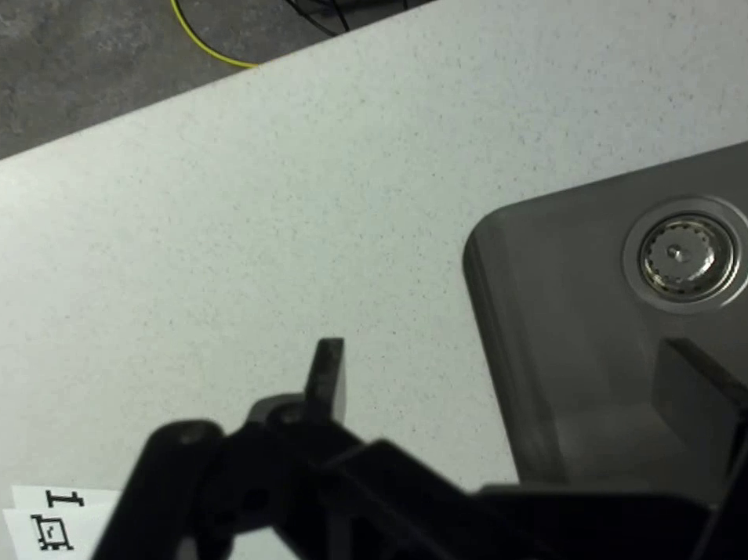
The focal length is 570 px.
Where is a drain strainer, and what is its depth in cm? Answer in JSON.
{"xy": [691, 240], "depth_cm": 55.9}
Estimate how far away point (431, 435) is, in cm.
46.9
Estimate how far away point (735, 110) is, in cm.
37.6
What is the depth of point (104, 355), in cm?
51.9
